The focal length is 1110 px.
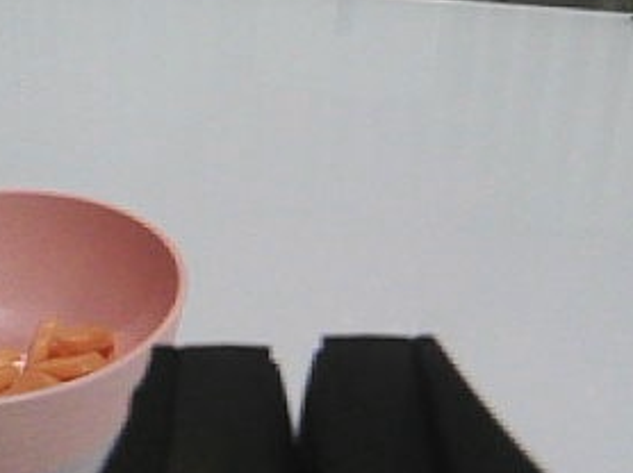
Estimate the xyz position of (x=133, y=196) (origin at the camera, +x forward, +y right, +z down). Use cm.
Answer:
(57.0, -9.4, -2.0)

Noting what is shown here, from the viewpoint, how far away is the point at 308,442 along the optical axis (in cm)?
10.7

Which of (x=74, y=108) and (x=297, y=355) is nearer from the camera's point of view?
(x=297, y=355)

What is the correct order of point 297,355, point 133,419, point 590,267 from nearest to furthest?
point 133,419 → point 297,355 → point 590,267

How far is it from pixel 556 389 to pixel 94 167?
0.28 meters

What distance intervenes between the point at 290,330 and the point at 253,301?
0.03 m

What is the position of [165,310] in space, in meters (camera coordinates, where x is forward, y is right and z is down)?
(0.413, -0.056, 0.027)

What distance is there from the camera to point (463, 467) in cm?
9.4

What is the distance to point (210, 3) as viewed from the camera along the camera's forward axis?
2.798 ft

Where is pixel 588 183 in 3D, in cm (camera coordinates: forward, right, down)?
(61.7, 14.9, -3.0)

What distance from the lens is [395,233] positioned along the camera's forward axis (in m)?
0.55

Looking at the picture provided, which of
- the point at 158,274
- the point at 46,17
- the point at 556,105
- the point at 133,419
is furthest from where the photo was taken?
the point at 46,17

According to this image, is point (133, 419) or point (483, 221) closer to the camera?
point (133, 419)

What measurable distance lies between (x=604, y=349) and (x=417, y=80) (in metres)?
0.30

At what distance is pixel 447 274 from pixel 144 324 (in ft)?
0.52

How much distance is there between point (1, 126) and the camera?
0.63 meters

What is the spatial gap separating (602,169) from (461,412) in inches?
21.74

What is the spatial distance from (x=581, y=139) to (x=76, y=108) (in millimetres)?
304

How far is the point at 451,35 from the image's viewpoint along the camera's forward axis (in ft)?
2.70

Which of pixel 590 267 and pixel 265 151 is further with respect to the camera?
pixel 265 151

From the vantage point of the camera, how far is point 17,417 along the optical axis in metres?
0.34

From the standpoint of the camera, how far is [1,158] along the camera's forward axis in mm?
599

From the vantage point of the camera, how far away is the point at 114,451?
9.9 cm
